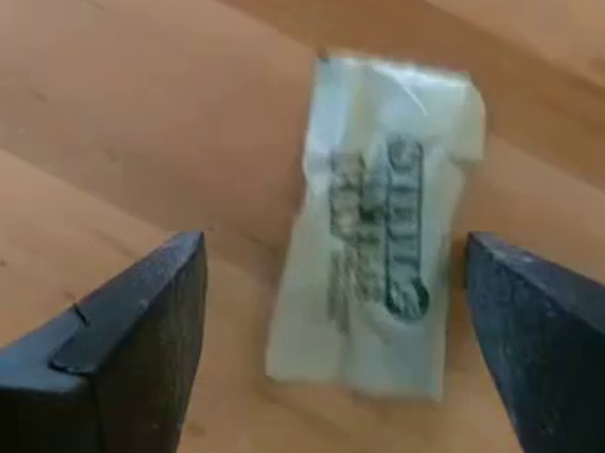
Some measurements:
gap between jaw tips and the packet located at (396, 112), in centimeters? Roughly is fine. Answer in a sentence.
The packet located at (396, 112) lies roughly 3 cm from the fingertips.
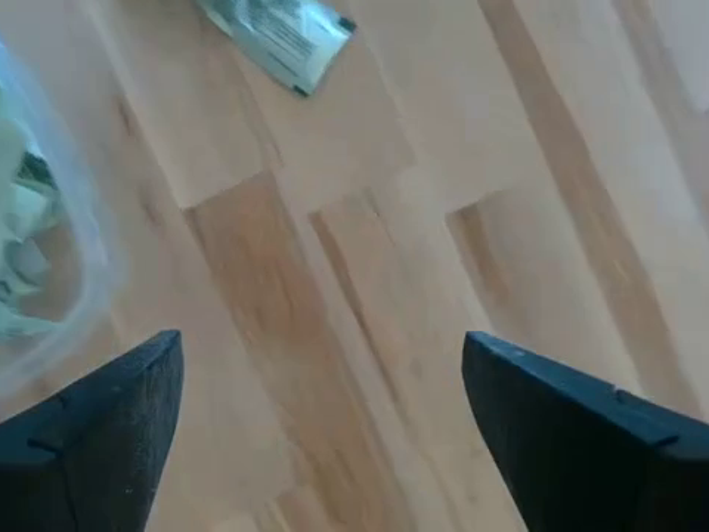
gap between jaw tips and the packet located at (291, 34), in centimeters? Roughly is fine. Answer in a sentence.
The packet located at (291, 34) lies roughly 12 cm from the fingertips.
